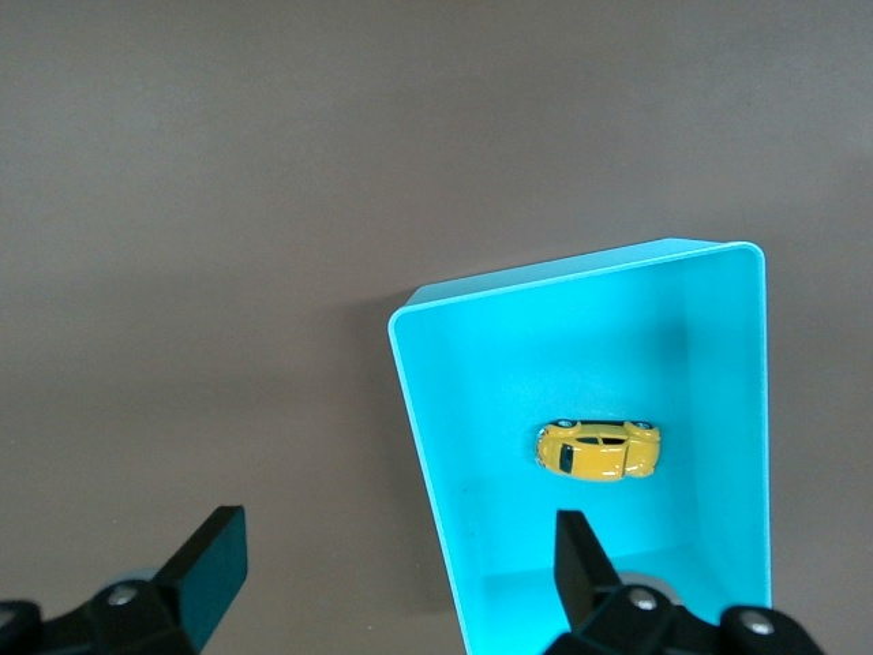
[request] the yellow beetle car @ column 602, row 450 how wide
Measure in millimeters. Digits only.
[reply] 51
